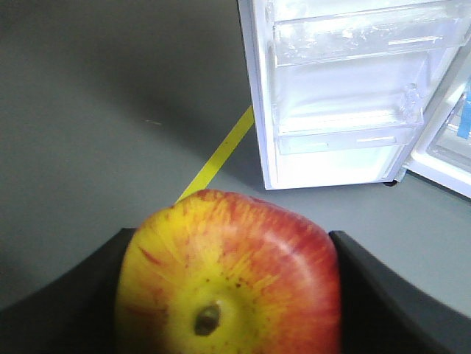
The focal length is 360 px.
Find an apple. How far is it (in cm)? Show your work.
Location: (228, 273)
Opposite edges: (121, 271), (338, 271)
Apparent size = 338 - 121 = 217 px
True size: about 6.0 cm
Distance = focal length * true size / apparent size = 360 * 6.0 / 217 = 10.0 cm
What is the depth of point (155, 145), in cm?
134.9
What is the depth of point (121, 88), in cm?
150.9
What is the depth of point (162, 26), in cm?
165.6
